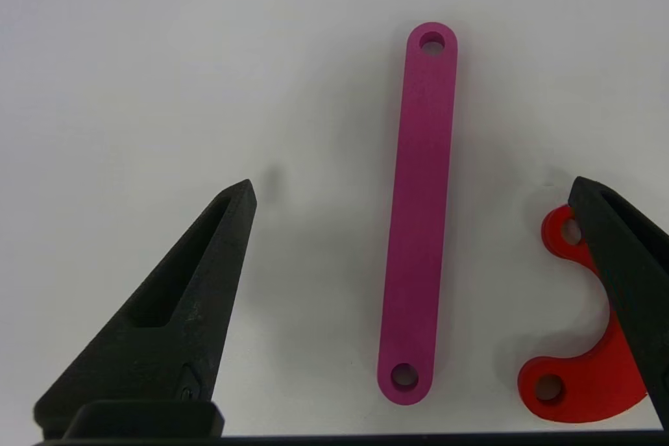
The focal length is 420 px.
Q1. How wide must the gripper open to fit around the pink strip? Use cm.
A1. 1.8

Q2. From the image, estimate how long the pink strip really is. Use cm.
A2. 13.1

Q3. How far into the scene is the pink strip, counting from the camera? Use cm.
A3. 14.4

